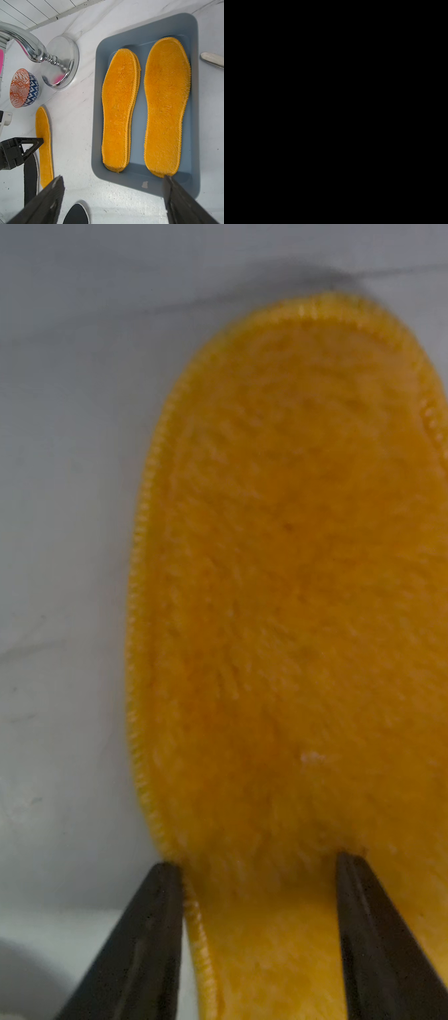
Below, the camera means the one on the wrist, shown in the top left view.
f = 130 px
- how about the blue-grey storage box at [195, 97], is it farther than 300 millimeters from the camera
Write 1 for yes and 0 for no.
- 0
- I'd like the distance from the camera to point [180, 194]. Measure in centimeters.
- approximately 7.7 centimeters
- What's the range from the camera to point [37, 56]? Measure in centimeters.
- approximately 32.6 centimeters
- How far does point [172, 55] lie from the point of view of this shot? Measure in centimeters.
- approximately 22.5 centimeters
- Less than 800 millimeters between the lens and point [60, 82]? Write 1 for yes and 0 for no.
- 1
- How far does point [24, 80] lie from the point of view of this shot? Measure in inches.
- approximately 16.5 inches
